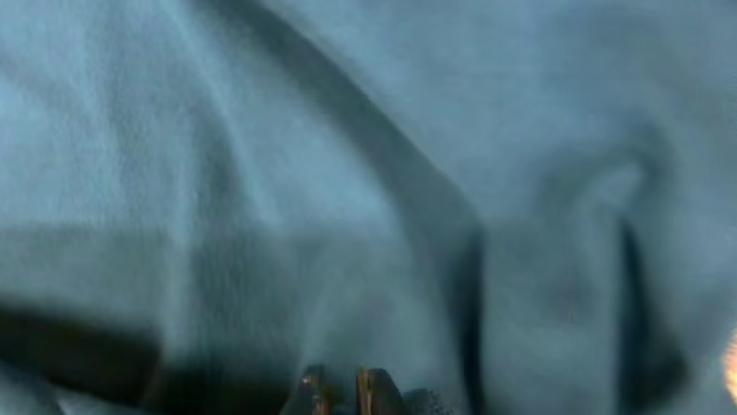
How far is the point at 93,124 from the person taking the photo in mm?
197

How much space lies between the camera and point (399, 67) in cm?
16.3

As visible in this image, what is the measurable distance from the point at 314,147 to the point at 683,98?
10.6 cm

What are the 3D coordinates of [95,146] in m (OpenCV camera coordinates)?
(-0.104, -0.023, 0.198)

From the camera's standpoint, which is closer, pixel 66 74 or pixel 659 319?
pixel 659 319

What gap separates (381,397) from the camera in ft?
0.258

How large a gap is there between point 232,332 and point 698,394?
0.146 m

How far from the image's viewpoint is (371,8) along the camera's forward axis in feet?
0.532

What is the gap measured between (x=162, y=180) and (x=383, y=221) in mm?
85

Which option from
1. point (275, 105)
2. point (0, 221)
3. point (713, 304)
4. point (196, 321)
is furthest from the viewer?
point (0, 221)

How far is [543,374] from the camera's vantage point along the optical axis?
0.515ft

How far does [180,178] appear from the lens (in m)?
0.189

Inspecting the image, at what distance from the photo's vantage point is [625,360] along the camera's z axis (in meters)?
0.153

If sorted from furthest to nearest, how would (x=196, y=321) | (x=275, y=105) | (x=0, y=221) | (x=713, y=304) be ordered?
(x=0, y=221), (x=196, y=321), (x=275, y=105), (x=713, y=304)

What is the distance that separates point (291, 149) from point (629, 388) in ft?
0.407

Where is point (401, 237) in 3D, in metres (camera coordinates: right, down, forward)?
(0.010, 0.009, 0.167)

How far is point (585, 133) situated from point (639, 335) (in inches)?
2.36

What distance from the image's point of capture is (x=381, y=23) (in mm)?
162

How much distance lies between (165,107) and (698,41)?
0.167 meters

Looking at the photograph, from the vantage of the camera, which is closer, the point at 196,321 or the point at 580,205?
the point at 580,205

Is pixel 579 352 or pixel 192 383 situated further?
pixel 192 383

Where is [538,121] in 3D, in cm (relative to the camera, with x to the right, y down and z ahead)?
(4.9, -2.5, 15.4)

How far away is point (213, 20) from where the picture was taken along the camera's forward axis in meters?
0.172
